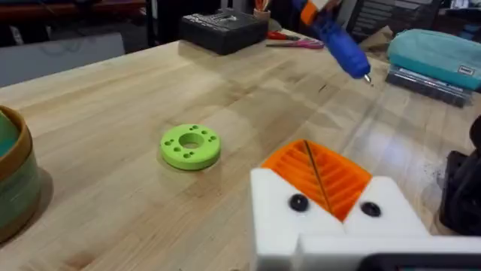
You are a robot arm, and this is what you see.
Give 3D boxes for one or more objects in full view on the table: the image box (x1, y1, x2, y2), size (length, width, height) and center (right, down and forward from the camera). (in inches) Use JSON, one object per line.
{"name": "green round disc", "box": [160, 124, 220, 170], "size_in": [3.3, 3.2, 0.8], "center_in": [-3.0, 0.8, 16.1]}

